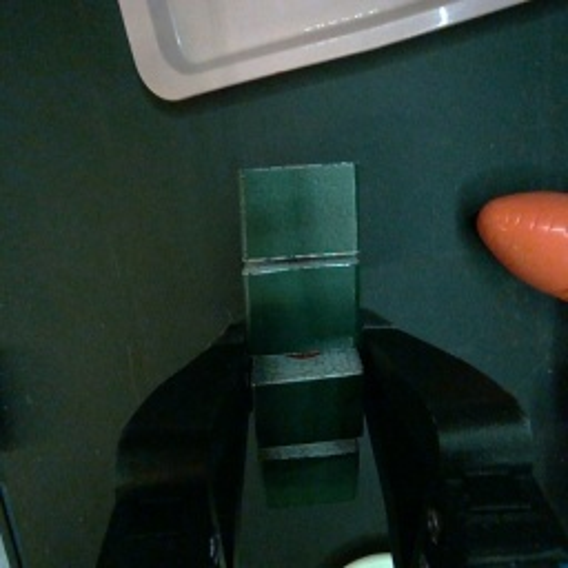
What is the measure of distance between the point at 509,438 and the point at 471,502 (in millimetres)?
13

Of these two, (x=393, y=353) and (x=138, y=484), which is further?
(x=393, y=353)

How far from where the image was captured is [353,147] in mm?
190

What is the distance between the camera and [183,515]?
0.069m

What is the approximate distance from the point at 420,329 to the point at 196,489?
0.159 metres

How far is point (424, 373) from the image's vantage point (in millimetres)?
88

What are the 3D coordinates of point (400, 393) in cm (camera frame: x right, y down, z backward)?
(3.0, 2.1, -9.0)

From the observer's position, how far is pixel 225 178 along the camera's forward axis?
19.6 cm

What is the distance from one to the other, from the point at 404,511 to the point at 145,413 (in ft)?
0.244

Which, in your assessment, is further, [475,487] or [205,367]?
[205,367]

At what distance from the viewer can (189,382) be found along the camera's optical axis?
3.57 inches

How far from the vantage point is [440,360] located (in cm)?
9.3

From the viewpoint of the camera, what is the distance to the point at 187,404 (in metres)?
0.081

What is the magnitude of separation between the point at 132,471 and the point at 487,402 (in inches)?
2.99

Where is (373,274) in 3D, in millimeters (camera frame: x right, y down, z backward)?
(51, -5, -199)

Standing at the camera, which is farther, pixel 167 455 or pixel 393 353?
pixel 393 353

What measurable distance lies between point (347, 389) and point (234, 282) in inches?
4.38

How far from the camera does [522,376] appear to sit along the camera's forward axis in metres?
0.198

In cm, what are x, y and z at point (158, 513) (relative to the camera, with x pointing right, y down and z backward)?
(-2.5, 3.5, -7.0)

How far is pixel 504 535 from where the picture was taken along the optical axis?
0.064m
